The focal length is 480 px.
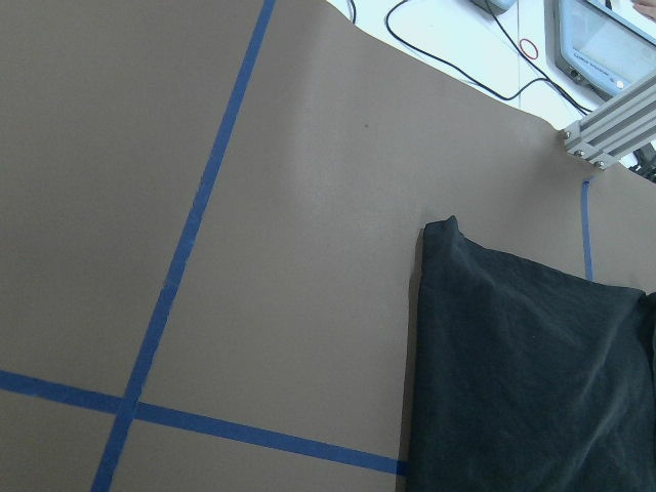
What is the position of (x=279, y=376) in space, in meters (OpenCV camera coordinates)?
(-0.034, 0.089, 0.332)

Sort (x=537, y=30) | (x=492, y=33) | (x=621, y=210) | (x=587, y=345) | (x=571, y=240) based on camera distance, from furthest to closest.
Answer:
(x=537, y=30), (x=492, y=33), (x=621, y=210), (x=571, y=240), (x=587, y=345)

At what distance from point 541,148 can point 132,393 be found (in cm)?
48.7

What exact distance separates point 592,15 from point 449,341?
2.687ft

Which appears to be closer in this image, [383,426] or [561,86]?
[383,426]

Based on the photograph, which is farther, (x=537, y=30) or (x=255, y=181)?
(x=537, y=30)

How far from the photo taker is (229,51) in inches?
16.29

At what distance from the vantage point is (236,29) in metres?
0.426

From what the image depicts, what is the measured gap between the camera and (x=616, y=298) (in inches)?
19.80

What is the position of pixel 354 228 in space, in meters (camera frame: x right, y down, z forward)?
(0.022, -0.018, 0.402)

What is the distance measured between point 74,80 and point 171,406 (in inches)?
9.60

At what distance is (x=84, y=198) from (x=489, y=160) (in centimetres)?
38.5

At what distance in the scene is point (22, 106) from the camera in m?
0.326

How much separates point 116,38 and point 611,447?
0.543 metres

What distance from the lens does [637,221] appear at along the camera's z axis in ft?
1.881

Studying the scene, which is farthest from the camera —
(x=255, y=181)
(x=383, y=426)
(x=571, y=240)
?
(x=571, y=240)

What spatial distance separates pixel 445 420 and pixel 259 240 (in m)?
0.197

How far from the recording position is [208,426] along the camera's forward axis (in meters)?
0.303

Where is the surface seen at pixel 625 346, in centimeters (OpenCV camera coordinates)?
(30.3, 10.0, 48.4)

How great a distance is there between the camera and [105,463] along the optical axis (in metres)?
0.273

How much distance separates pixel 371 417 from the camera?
34.9cm

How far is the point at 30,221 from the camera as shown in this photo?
0.992ft

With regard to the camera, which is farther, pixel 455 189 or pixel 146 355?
pixel 455 189
